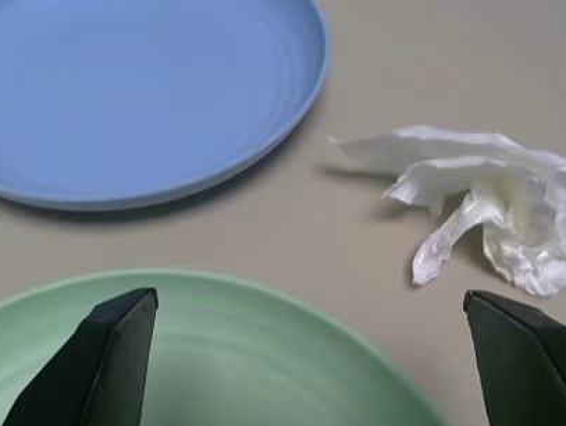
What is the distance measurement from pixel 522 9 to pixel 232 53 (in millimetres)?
171

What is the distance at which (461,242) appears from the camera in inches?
8.55

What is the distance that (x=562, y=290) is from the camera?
0.206m

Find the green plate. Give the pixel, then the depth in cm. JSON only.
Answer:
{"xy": [231, 412], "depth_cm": 16.9}

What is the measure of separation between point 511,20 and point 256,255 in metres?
0.212

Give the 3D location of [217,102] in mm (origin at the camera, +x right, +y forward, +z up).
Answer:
(-30, 253, 51)

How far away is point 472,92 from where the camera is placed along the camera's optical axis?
0.274 metres

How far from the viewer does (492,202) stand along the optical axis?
0.198 meters

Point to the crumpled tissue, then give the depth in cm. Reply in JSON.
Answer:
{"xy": [537, 212], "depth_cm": 18.9}

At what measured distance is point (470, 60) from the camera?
289 mm

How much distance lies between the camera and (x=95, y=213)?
21.6 centimetres

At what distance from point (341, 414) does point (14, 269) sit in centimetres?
13.0

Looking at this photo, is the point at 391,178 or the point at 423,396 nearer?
the point at 423,396

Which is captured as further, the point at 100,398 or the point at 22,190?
the point at 22,190

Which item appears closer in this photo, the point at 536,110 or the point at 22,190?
the point at 22,190

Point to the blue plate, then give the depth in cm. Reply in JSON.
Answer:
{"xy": [114, 71], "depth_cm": 26.5}

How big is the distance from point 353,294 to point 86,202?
104mm

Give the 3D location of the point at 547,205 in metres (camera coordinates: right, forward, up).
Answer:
(0.090, 0.188, 0.002)

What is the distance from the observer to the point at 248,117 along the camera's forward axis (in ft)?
0.810

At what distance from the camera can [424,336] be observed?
19.1cm
